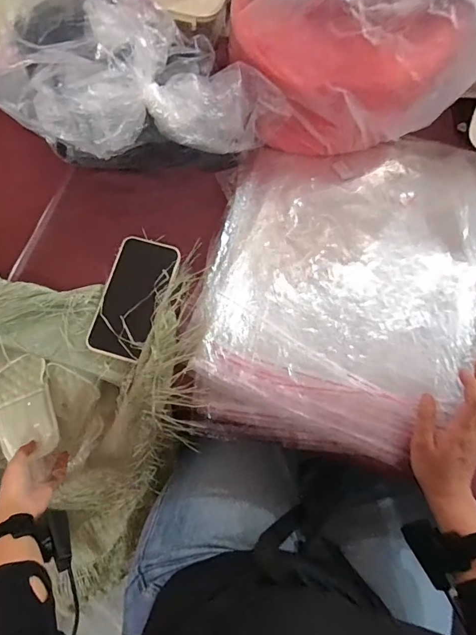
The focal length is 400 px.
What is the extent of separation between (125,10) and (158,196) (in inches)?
8.26

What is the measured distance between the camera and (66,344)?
18.68 inches

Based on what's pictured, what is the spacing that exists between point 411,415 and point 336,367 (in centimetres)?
10.1

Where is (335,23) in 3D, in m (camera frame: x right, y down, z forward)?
(0.093, -0.291, 0.429)

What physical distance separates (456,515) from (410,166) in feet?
1.456

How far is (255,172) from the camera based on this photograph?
570 millimetres

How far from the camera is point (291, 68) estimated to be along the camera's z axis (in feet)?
1.560

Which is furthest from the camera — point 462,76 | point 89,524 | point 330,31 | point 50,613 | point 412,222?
point 89,524

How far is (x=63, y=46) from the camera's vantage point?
15.72 inches

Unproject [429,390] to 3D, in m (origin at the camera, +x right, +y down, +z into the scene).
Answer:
(0.224, 0.089, 0.502)

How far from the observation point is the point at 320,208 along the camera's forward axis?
0.548 meters

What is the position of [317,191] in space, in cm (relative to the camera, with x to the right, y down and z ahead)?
(10.0, -16.4, 55.2)

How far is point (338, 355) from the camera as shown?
0.499 m

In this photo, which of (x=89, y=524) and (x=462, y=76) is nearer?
(x=462, y=76)

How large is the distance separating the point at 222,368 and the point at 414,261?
0.961 ft

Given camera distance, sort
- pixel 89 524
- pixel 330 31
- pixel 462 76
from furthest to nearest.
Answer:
pixel 89 524 > pixel 462 76 > pixel 330 31

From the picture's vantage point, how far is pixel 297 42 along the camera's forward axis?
0.460 metres

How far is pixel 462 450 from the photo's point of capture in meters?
0.451

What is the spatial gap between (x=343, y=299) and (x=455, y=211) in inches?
7.74

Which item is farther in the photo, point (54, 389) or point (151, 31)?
point (54, 389)

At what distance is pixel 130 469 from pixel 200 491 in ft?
0.354

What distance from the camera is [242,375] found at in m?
0.480

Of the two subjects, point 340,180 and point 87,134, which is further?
point 340,180
